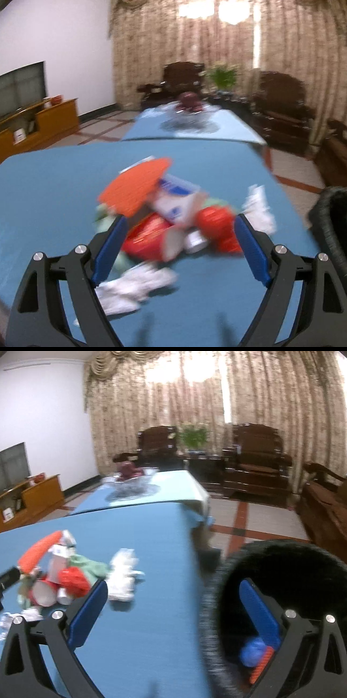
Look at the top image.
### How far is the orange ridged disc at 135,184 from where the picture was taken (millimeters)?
248

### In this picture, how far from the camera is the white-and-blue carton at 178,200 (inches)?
8.8

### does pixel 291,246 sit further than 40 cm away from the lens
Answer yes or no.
no

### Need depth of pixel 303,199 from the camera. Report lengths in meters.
0.963

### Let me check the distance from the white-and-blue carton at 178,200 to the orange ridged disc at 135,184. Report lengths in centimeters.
7.3

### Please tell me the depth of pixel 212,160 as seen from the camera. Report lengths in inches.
18.0

